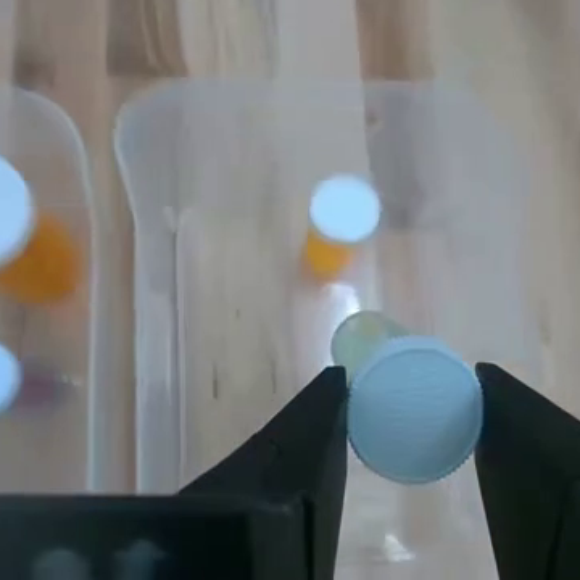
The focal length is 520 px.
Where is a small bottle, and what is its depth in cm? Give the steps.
Pixel: (345, 200)
Opposite edges: (310, 224), (372, 232)
Span in the image = sqrt((372 - 310)^2 + (232 - 224)^2) = 63 px
True span ≈ 2.4 cm
Depth = focal length * true span / span in the image = 520 * 2.4 / 63 = 19.8 cm
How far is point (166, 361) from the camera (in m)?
0.240
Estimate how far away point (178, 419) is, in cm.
23.5
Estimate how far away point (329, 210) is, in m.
0.197
